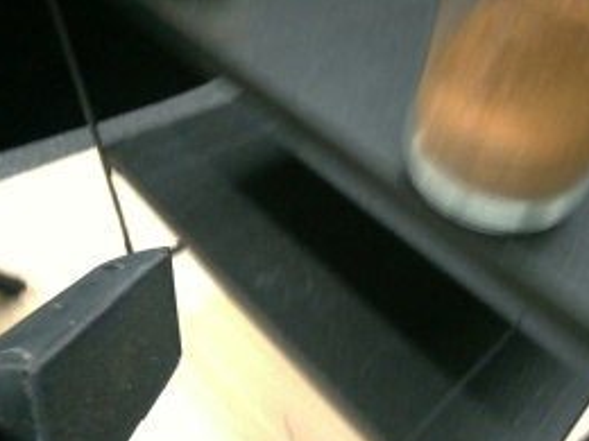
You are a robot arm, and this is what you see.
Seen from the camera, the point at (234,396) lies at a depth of 46.8 centimeters.
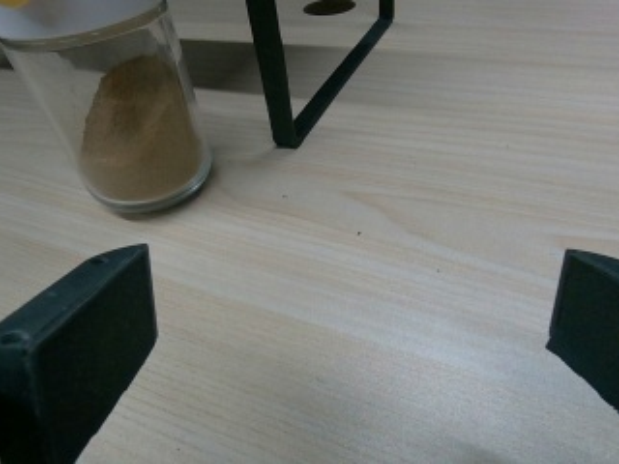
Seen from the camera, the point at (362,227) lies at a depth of 18.1 centimeters.
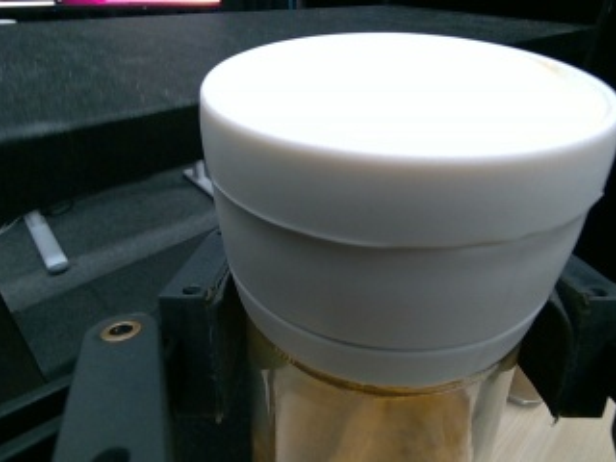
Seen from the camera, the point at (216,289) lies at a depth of 7.6 centimeters.
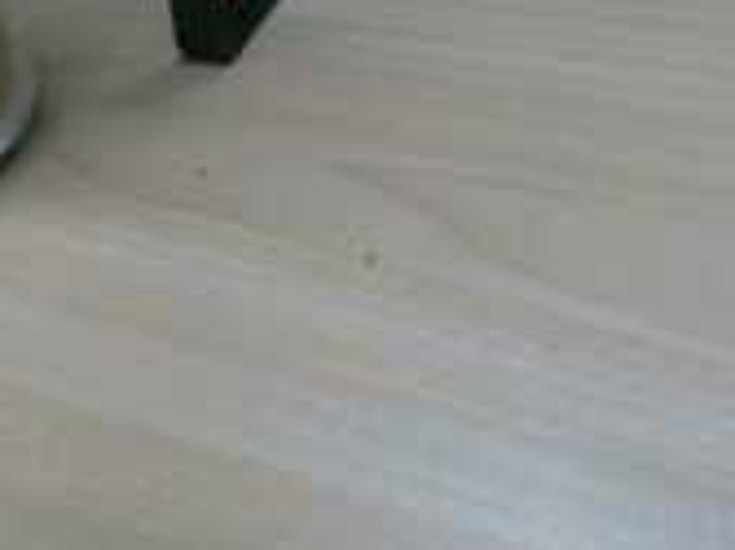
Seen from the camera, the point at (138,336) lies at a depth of 16.6 centimeters.
